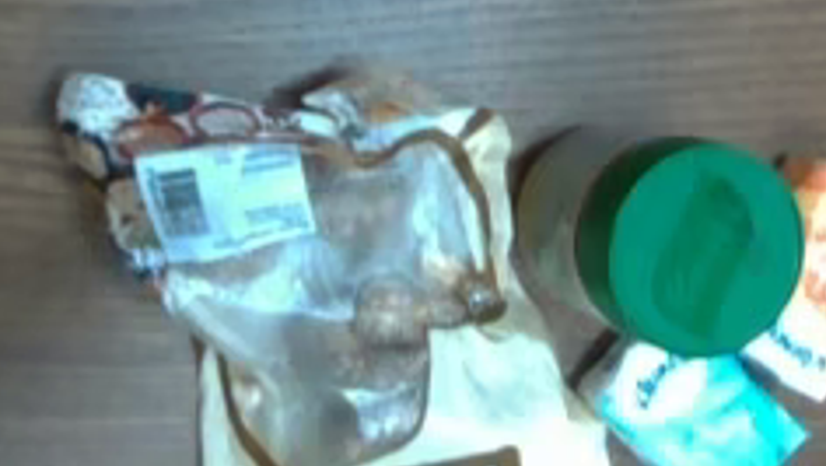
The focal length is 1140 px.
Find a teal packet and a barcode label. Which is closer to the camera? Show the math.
Teal packet: at (687, 411), depth ~ 40.6 cm
Barcode label: at (222, 190), depth ~ 34.6 cm
Comparison: 34.6 < 40.6
Answer: barcode label
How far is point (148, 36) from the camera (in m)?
0.378
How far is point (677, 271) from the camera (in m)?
0.339
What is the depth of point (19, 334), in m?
0.376
